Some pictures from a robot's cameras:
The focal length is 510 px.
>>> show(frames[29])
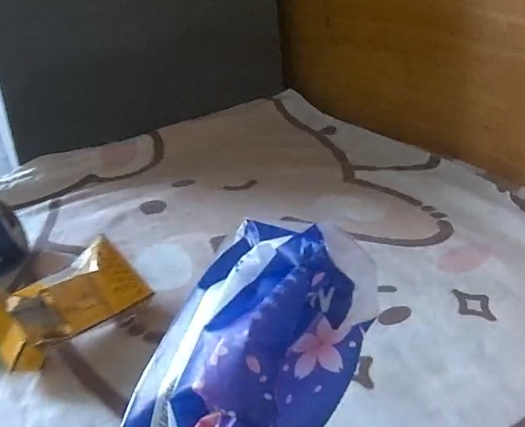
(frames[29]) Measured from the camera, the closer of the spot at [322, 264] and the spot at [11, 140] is the spot at [322, 264].
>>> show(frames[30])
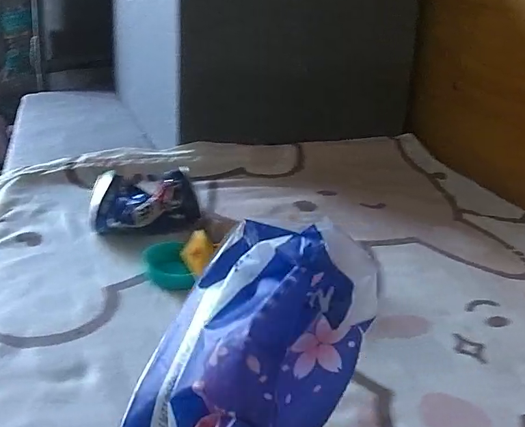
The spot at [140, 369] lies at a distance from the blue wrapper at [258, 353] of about 194mm.
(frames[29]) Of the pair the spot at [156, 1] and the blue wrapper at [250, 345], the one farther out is the spot at [156, 1].
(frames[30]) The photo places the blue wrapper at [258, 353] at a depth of 128mm.
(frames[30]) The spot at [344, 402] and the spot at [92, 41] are 1183mm apart.
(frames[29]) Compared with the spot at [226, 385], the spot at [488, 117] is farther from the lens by 303mm.
